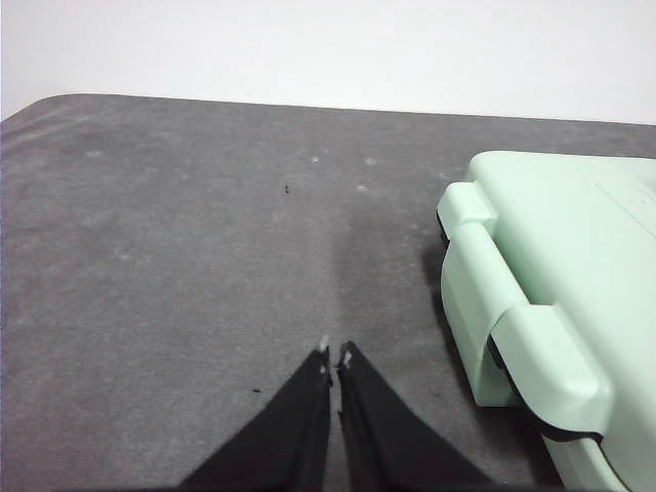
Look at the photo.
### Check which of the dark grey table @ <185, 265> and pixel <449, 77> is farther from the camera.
Of the dark grey table @ <185, 265> and pixel <449, 77>, the one with the larger depth is pixel <449, 77>.

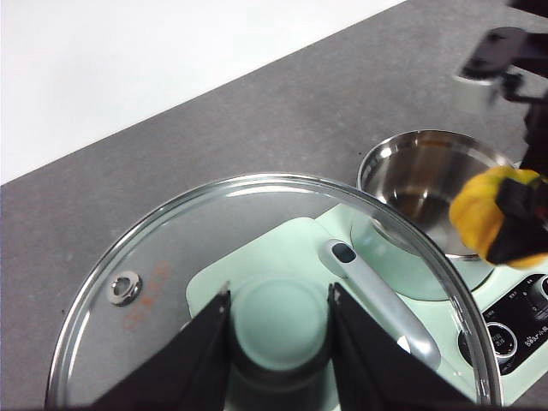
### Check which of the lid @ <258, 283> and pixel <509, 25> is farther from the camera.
Of the lid @ <258, 283> and pixel <509, 25>, the one with the larger depth is pixel <509, 25>.

